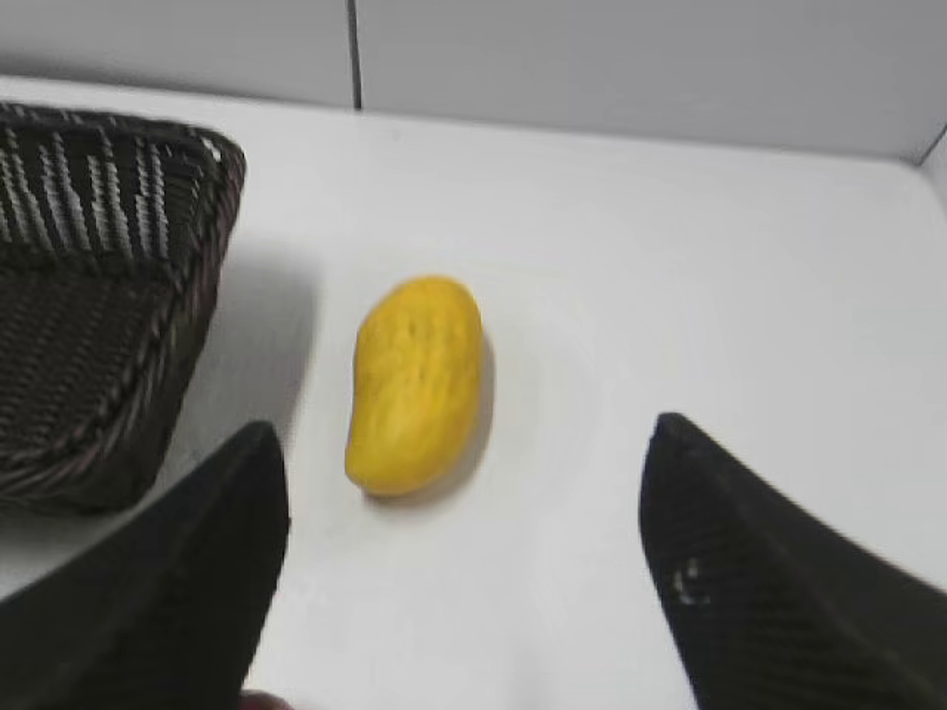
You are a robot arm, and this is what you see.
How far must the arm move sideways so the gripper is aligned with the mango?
left 1.9 centimetres
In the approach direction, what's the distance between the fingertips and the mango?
17.8 centimetres
